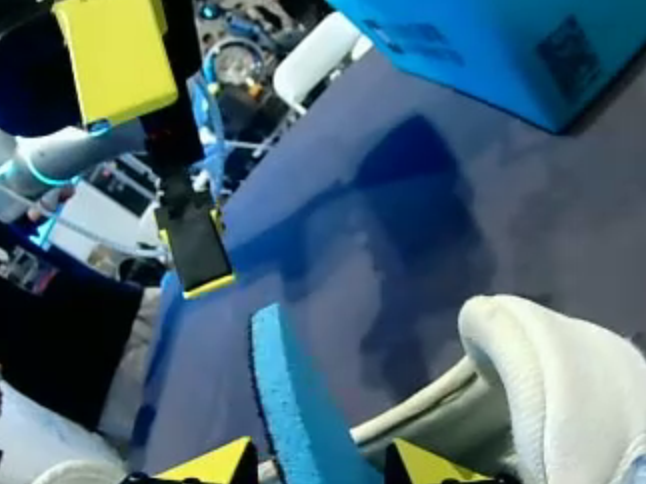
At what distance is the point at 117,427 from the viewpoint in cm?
74.1

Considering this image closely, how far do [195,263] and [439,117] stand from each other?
308 millimetres

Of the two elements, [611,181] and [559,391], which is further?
[611,181]

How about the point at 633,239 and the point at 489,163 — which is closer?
the point at 633,239

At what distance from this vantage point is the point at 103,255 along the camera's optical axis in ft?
11.178

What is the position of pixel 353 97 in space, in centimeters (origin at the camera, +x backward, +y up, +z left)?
(-63.0, 22.7, -4.6)

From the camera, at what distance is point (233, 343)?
0.453 meters

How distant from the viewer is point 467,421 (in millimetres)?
111

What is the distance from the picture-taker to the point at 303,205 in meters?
0.522

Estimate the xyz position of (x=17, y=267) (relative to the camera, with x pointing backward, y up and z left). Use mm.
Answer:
(-749, -35, 672)

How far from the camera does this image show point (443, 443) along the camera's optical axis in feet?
0.376

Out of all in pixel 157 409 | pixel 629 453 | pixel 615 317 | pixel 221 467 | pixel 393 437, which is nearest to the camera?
pixel 629 453

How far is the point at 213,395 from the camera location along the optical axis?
41.8 centimetres

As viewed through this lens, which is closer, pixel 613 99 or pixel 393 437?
pixel 393 437

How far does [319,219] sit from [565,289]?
1.001ft

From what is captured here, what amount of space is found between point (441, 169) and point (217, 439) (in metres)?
0.317

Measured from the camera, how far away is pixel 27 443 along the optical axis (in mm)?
2022

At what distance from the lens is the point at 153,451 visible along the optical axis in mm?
462

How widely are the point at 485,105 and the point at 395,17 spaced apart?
0.112 m

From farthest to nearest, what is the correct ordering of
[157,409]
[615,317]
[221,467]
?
[157,409]
[615,317]
[221,467]

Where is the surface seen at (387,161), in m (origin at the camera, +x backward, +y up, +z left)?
(-0.418, 0.083, -0.064)

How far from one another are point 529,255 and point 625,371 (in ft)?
0.521

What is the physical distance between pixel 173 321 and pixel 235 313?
262 millimetres
